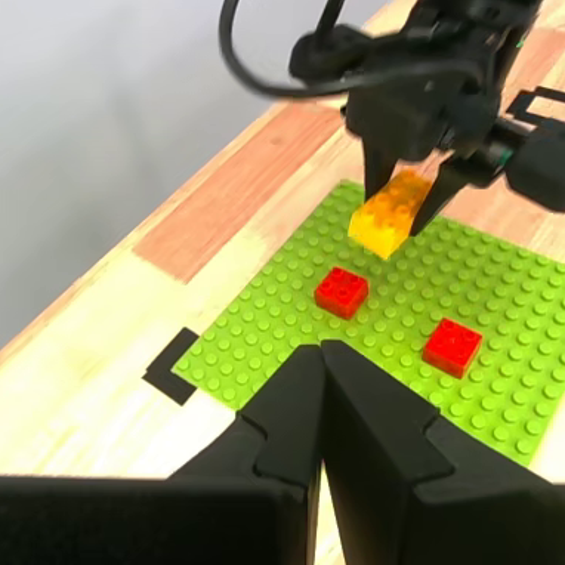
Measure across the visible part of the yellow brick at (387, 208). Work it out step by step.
Physical span ≈ 3.2 cm
Edges: (371, 197), (412, 224)
Span in the image = √((412 − 371)² + (224 − 197)²) = 49 px
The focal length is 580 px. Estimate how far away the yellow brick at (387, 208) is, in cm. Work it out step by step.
Depth = focal length × physical span ÷ span in the image = 580 × 3.2 ÷ 49 = 37.9 cm
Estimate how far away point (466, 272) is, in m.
0.485
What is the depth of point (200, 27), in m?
1.265
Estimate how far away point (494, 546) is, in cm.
4.2
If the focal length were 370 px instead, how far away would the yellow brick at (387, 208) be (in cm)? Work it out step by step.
Depth = focal length × physical span ÷ span in the image = 370 × 3.2 ÷ 49 = 24.2 cm
